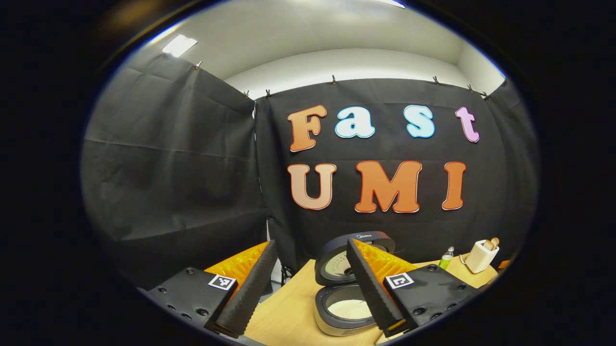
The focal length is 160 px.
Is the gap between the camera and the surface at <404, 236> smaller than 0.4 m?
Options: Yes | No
No

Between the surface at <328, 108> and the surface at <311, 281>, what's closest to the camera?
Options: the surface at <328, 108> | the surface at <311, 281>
the surface at <311, 281>

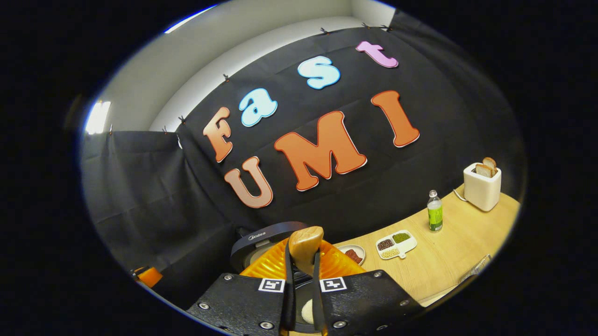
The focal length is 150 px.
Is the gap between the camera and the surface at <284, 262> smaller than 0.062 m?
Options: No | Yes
No

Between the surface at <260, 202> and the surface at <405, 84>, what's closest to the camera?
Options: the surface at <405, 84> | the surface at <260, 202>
the surface at <405, 84>

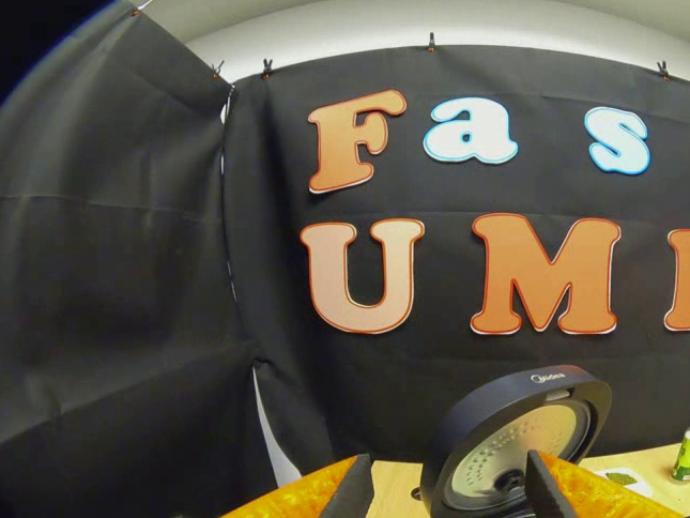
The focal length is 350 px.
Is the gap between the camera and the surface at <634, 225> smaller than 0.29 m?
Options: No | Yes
No

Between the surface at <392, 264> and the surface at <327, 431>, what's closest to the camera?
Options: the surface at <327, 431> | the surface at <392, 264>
the surface at <392, 264>

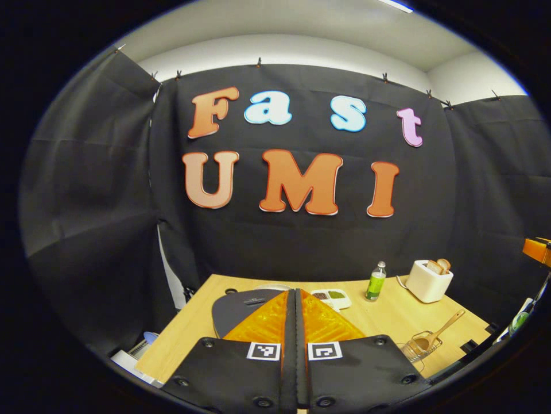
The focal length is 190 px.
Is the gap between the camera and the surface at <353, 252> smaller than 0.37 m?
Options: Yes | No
No

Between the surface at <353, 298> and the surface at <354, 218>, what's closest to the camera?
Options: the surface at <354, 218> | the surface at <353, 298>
the surface at <353, 298>

